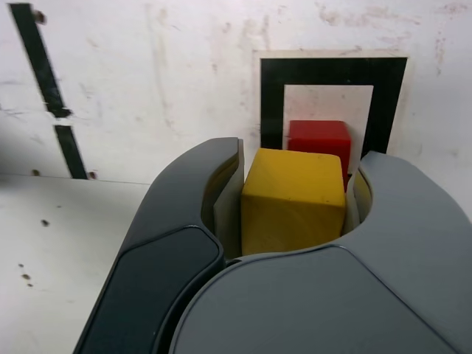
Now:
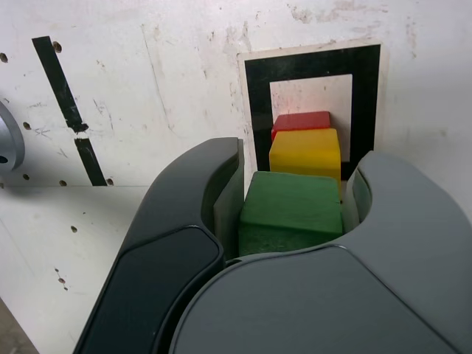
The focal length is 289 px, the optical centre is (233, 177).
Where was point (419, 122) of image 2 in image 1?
[432, 141]
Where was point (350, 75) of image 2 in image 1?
[371, 86]
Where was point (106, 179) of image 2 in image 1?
[88, 172]
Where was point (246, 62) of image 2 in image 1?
[262, 60]
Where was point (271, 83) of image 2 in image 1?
[287, 86]
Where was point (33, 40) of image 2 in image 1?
[12, 5]
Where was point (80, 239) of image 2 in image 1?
[50, 234]
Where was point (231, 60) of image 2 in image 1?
[245, 56]
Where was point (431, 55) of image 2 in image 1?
[456, 74]
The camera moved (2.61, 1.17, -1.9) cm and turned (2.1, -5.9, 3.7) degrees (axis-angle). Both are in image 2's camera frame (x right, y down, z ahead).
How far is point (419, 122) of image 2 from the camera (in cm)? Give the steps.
Match in image 1: (432, 141)
Lens distortion: small
Corrected for the turn = (432, 141) rotated by (-2.1, 5.9, -3.7) degrees = (475, 134)
Disparity in x = 475 − 419 = 56 px
Pixels from centre = 475 − 233 = 242 px
Depth = (focal length × move right − pixels from centre × move ahead) ÷ disparity = (289 × 2.61 − 242 × (-1.9)) ÷ 56 = (754.29 − (-459.8)) ÷ 56 = 1214.09 ÷ 56 = 21.7 cm
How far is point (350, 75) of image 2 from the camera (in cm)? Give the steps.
Match in image 1: (371, 86)
Lens distortion: small
Corrected for the turn = (371, 86) rotated by (-2.1, 5.9, -3.7) degrees = (401, 83)
Disparity in x = 401 − 350 = 51 px
Pixels from centre = 401 − 233 = 168 px
Depth = (focal length × move right − pixels from centre × move ahead) ÷ disparity = (289 × 2.61 − 168 × (-1.9)) ÷ 51 = (754.29 − (-319.2)) ÷ 51 = 1073.49 ÷ 51 = 21.0 cm
